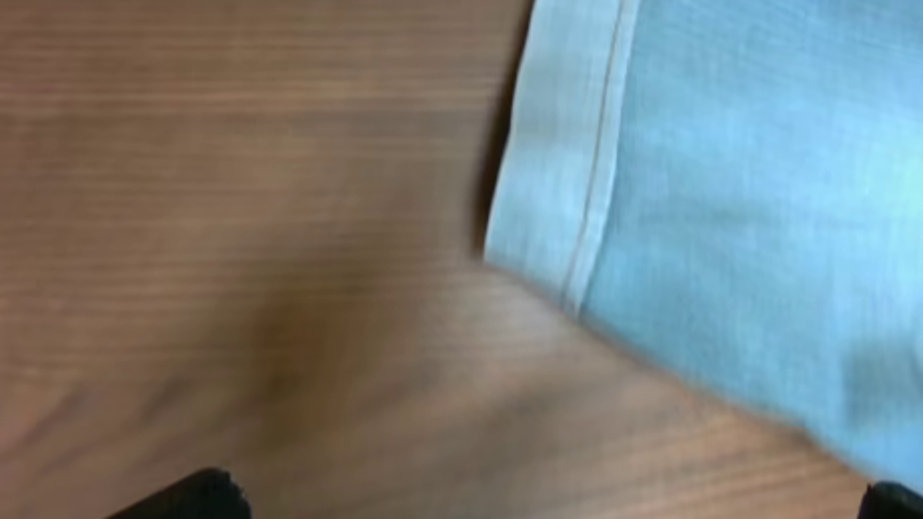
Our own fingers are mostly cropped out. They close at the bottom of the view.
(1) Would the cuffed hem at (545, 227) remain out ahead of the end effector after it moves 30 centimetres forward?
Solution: no
